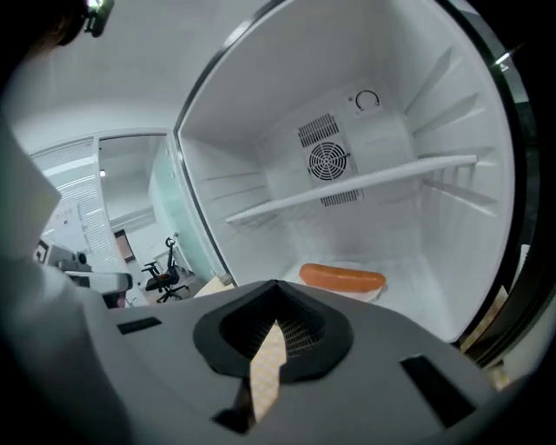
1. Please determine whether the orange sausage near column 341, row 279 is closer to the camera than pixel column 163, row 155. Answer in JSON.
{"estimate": true}
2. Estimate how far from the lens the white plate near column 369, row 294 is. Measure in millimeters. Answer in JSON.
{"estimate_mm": 194}
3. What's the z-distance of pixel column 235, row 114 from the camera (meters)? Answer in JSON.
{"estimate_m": 0.190}
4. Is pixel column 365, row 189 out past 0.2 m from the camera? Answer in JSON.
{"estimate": true}
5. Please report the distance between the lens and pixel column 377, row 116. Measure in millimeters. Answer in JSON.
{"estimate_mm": 171}
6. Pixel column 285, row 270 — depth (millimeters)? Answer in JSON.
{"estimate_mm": 340}
